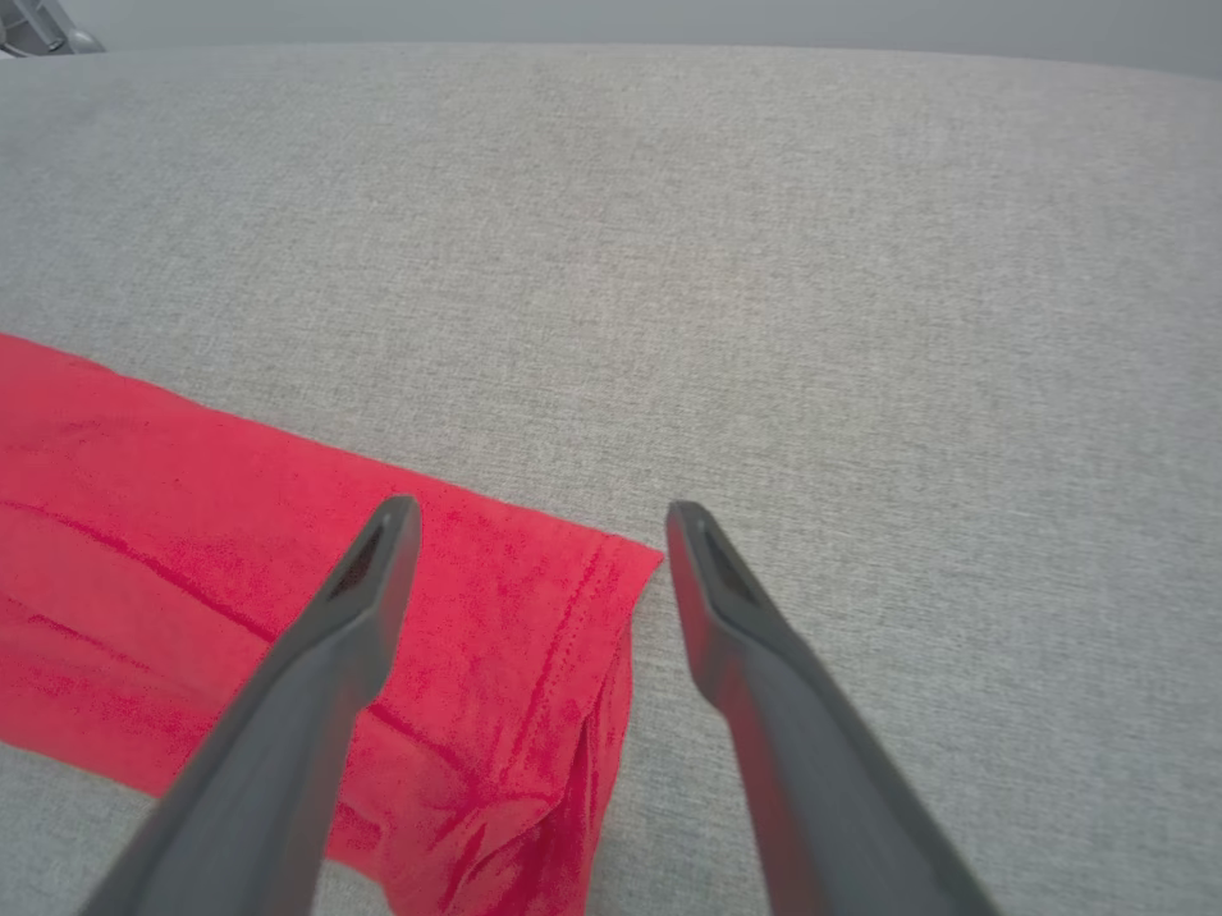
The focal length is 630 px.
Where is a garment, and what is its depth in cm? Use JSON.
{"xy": [15, 541], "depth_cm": 21.5}
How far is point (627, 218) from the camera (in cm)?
25.8
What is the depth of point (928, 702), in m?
0.169
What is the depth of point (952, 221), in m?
0.238
